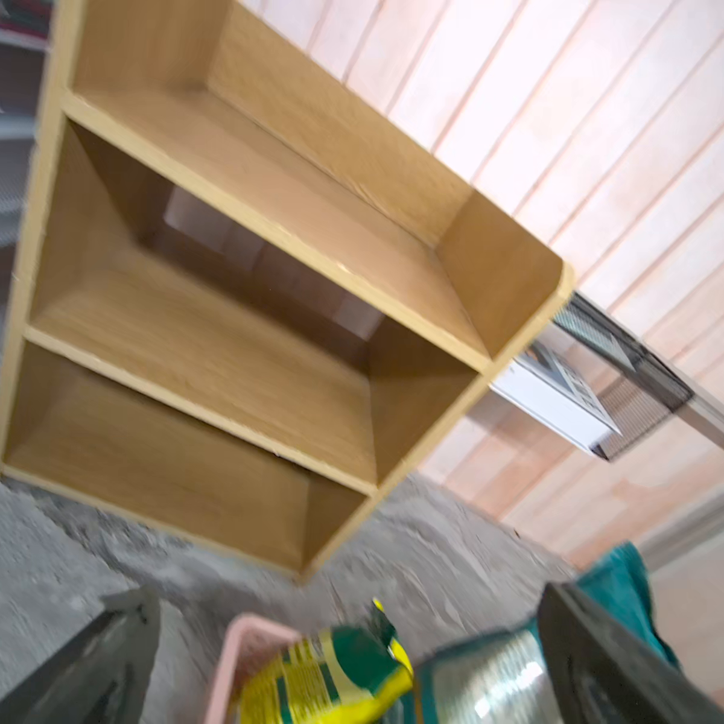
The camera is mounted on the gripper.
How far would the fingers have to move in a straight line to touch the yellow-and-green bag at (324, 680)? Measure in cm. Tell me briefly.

From the fingertips, the distance to the yellow-and-green bag at (324, 680) comes to 23.4 centimeters.

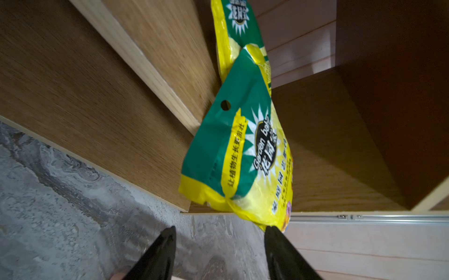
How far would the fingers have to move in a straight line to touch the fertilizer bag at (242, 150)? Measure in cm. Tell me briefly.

From the fingertips, the distance to the fertilizer bag at (242, 150) comes to 5.0 centimeters.

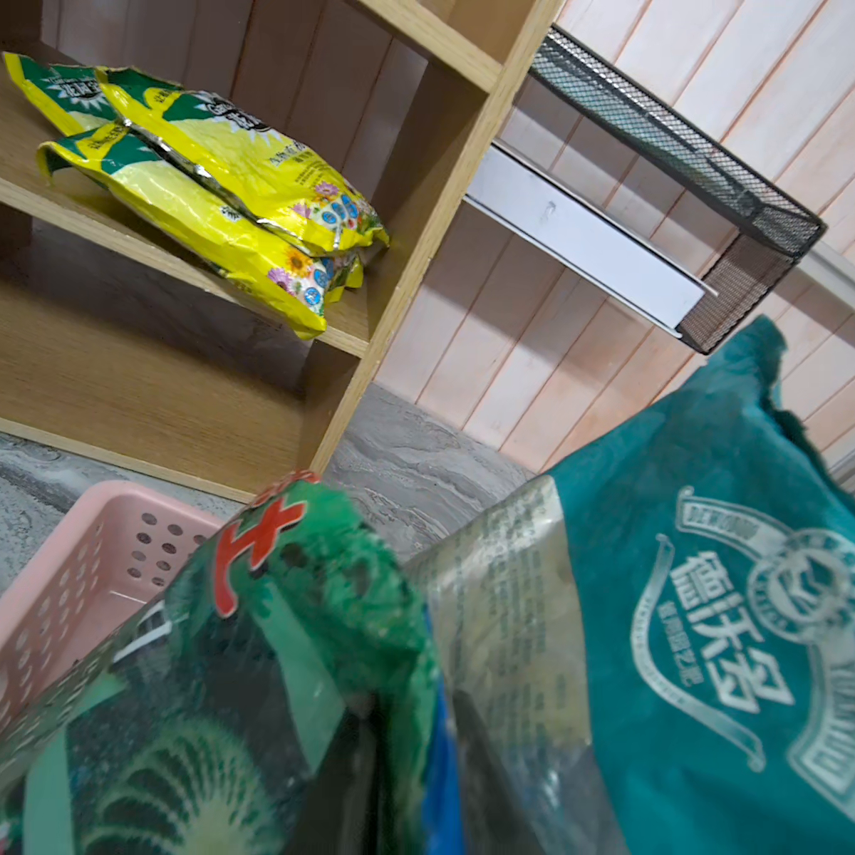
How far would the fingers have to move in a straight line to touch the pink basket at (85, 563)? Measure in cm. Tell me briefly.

From the fingertips, the distance to the pink basket at (85, 563) comes to 22.3 centimeters.

